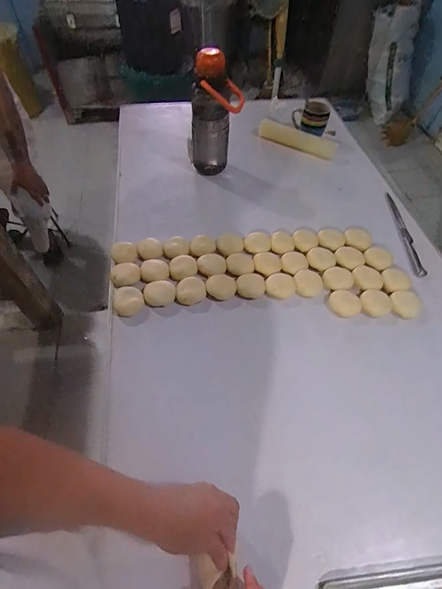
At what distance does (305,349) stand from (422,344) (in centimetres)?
23.8

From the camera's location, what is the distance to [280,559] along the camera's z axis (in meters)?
0.452

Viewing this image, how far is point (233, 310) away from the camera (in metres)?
0.701

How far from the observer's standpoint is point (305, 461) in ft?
1.734

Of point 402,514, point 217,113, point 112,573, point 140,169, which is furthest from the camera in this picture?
point 140,169

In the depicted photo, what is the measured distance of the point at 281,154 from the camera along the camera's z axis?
3.523 ft

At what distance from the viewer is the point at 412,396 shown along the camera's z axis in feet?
1.983

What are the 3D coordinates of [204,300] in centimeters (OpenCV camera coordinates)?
(-3.5, 1.2, 69.6)

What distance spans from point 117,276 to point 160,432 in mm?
333

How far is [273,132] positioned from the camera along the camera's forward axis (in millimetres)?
1110

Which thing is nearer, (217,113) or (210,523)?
(210,523)

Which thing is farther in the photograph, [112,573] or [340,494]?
[340,494]

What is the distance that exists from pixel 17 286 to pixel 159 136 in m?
0.805

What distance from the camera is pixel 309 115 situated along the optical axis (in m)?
1.059

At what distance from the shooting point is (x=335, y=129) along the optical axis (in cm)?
115.8

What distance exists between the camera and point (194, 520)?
0.388 m

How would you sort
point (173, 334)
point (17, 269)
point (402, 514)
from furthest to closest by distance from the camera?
point (17, 269) → point (173, 334) → point (402, 514)

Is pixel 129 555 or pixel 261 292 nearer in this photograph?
pixel 129 555

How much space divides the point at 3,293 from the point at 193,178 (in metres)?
0.915

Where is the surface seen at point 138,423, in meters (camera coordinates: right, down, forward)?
(-0.154, 0.239, 0.615)

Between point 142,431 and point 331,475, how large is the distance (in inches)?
12.96

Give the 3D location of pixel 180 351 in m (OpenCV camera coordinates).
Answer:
(-0.082, 0.115, 0.663)

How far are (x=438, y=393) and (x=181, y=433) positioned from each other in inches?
18.77
